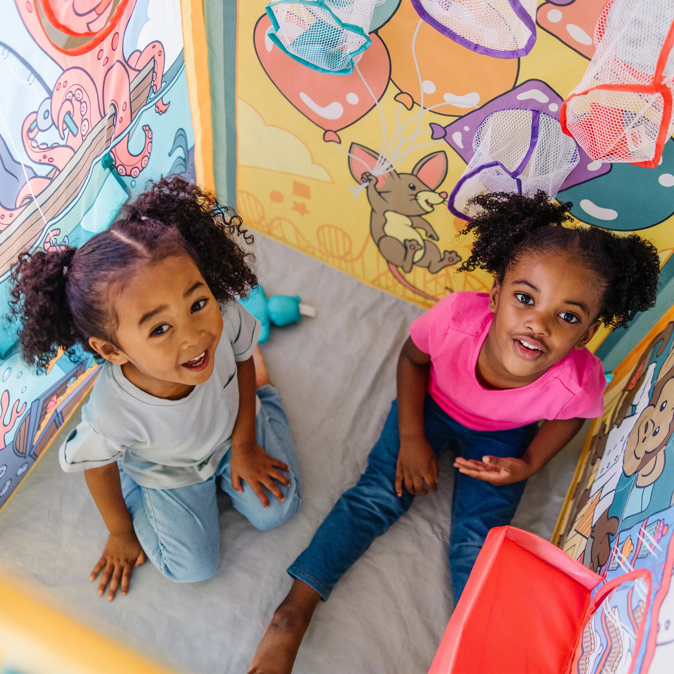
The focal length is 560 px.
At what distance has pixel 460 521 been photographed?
958mm

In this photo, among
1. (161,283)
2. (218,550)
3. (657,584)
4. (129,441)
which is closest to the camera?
(657,584)

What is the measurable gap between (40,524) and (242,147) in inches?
31.8

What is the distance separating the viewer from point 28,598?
0.32m

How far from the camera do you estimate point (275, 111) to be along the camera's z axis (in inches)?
42.3

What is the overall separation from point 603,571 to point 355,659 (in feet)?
1.30

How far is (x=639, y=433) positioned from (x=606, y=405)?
31cm

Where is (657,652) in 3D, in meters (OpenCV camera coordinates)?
(0.26, 0.26, 0.45)

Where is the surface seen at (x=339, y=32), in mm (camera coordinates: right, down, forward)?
(3, -456, 839)

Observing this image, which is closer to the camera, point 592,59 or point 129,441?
point 592,59

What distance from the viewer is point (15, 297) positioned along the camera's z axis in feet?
2.34

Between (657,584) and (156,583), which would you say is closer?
(657,584)

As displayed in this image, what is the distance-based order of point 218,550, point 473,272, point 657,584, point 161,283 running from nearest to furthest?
point 657,584 < point 161,283 < point 218,550 < point 473,272

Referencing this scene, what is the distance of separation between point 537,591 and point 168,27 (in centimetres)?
97

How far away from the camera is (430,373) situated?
1.04 meters

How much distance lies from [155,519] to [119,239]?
0.47 m

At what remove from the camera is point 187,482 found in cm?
91

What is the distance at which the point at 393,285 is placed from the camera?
1271mm

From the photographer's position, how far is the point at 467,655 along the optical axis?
647 millimetres

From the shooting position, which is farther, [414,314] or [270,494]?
[414,314]

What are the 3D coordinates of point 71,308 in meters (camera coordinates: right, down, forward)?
(-0.33, -0.04, 0.69)

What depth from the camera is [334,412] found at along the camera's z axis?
1.12m

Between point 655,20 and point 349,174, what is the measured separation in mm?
625
